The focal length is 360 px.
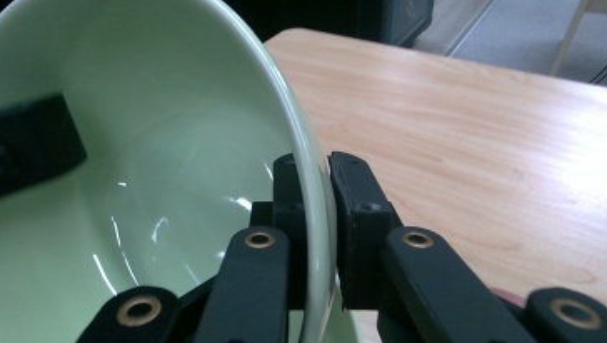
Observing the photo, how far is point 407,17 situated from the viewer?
1600 millimetres

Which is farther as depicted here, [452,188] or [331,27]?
[331,27]

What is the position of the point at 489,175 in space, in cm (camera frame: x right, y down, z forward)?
(15.2, 0.3, 30.4)

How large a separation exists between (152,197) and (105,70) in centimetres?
6.0

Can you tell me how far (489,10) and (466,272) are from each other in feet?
7.93

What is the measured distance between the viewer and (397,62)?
45.3 centimetres

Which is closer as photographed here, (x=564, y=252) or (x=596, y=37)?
(x=564, y=252)

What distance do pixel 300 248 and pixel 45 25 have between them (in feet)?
0.36

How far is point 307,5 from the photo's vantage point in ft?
4.15

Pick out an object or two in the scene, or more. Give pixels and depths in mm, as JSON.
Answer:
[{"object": "top bowl", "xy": [144, 169], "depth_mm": 167}]

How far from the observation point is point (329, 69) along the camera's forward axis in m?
0.45

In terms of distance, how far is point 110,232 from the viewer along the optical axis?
16.7 cm

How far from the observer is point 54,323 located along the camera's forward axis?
0.14m

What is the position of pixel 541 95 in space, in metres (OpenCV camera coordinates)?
(0.244, -0.079, 0.380)

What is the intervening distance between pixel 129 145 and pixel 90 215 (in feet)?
0.12

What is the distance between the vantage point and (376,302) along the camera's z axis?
0.08 m

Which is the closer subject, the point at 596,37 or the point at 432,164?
the point at 432,164

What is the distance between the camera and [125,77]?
0.15 m
